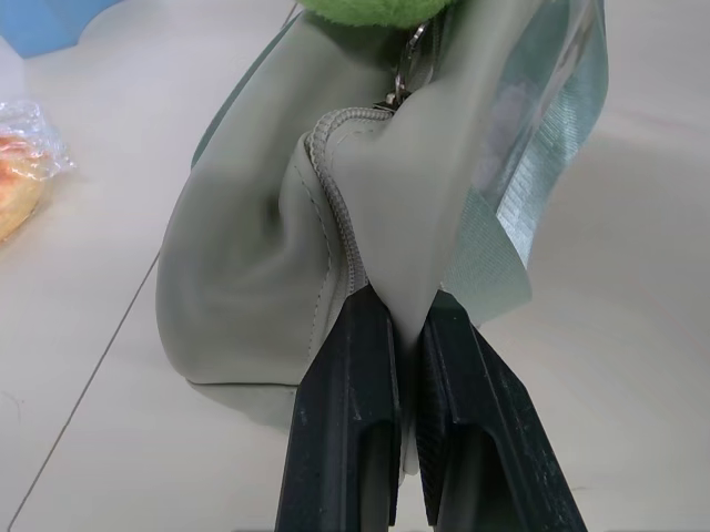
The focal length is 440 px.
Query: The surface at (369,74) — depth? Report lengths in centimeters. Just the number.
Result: 11.2
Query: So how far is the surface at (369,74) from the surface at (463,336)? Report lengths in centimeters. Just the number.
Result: 7.5
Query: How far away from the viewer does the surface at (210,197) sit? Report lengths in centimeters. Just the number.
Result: 9.5
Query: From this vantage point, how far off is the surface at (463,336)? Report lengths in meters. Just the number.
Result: 0.071
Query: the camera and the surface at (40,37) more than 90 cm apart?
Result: no
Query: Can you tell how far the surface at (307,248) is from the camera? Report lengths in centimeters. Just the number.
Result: 9.7
